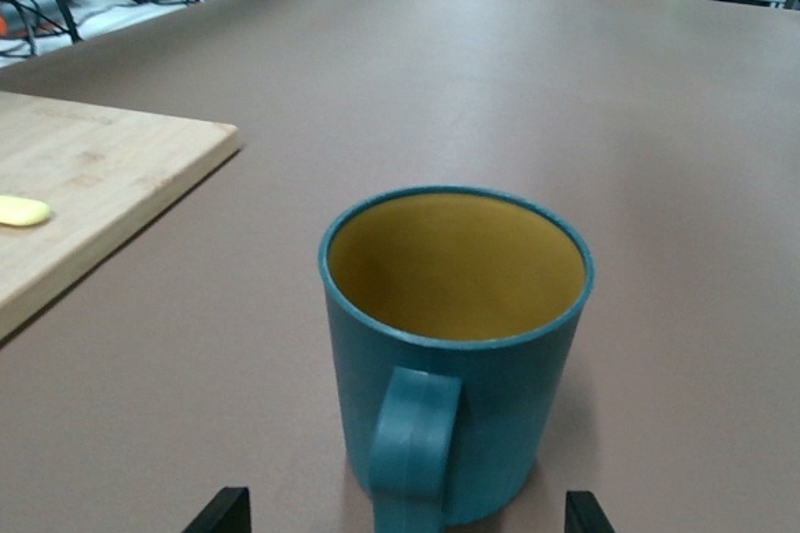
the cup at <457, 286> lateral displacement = Right 15 mm.
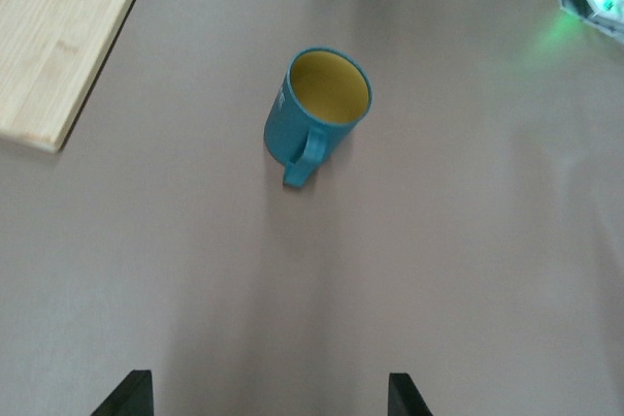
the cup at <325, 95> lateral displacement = Right 38 mm.
